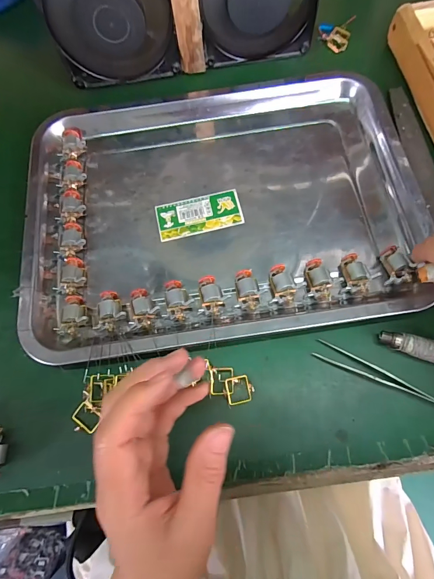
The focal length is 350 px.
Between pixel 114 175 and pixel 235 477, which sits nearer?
pixel 235 477

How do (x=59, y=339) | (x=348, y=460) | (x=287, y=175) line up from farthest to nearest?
(x=287, y=175), (x=59, y=339), (x=348, y=460)

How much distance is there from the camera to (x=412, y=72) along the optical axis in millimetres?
353

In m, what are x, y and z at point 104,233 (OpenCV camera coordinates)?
(-0.105, -0.052, 0.334)

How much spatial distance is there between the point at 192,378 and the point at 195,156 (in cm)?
24.0

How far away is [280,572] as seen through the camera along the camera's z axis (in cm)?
32.8

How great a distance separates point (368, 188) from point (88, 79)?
322 millimetres

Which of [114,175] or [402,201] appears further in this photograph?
[114,175]

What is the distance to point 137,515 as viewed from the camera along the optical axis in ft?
0.554

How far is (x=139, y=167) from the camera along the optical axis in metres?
0.362

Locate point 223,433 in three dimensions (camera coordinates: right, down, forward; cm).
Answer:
(0.3, 7.4, 18.0)

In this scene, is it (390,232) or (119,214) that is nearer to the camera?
(390,232)

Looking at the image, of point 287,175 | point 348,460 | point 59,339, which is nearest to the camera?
point 348,460

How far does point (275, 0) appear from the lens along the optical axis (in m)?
0.347

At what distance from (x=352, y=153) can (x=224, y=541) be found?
0.437 meters

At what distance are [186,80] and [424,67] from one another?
248 millimetres

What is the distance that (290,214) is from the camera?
1.061 ft

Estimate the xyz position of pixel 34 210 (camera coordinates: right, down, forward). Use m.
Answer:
(-0.168, -0.073, 0.333)

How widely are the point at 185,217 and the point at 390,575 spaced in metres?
0.372

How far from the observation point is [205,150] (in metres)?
0.361

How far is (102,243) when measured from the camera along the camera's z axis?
12.98 inches

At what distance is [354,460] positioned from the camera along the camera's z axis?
24.8cm

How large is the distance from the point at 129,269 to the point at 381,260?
0.726 feet
